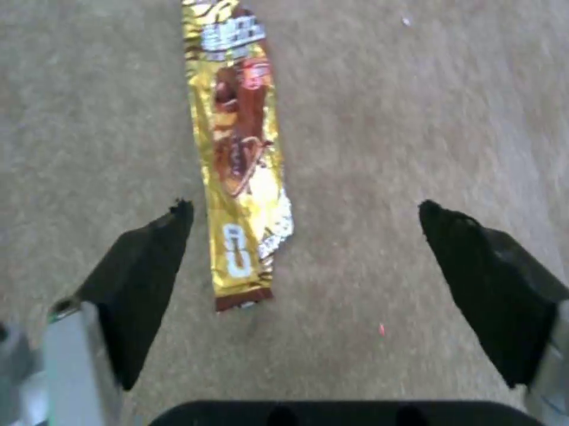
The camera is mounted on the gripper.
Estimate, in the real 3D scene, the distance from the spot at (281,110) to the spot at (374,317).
160 millimeters
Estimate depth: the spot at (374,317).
252 millimeters
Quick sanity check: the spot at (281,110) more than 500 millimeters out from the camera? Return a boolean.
false
